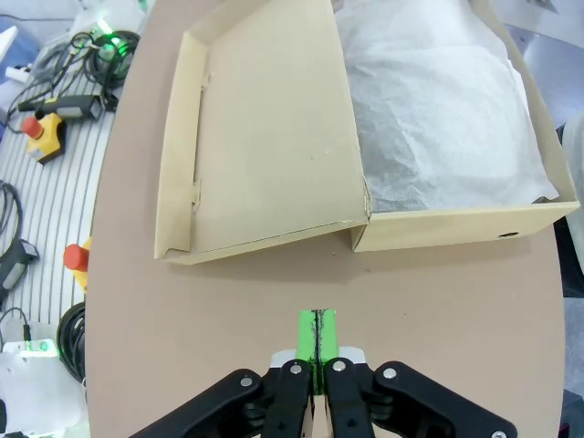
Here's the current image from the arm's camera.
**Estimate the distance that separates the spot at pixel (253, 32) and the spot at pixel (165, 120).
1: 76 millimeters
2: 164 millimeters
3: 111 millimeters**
2

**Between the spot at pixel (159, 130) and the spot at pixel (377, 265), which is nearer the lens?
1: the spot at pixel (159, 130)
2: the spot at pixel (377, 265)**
2

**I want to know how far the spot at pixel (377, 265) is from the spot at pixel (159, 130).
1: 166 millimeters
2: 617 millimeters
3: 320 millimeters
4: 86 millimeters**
3

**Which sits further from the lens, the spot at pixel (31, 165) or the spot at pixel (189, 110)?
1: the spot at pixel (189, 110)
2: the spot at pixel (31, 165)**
2

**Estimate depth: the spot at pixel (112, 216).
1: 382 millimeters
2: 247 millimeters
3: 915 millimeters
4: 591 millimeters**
1

